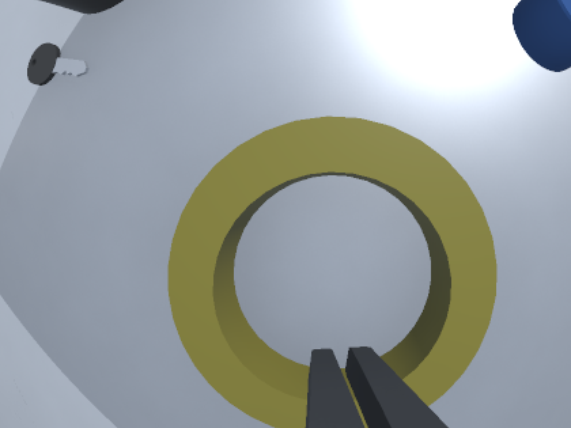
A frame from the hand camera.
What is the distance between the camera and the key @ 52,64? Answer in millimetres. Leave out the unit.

132

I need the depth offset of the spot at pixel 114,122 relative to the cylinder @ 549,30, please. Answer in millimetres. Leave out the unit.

48

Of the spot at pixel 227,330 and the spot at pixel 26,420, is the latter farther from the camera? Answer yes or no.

yes

